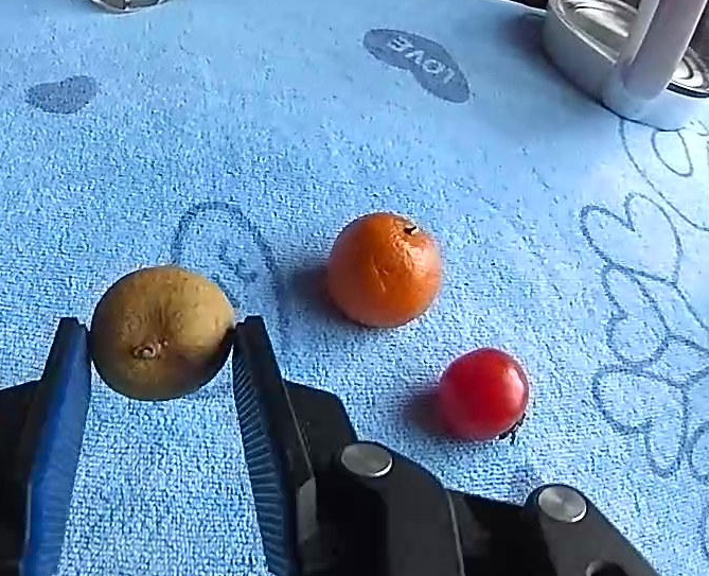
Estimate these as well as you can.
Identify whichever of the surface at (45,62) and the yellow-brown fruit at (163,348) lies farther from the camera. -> surface at (45,62)
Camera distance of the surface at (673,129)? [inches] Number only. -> 17.2
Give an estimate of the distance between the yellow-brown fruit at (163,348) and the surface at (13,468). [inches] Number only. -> 1.6
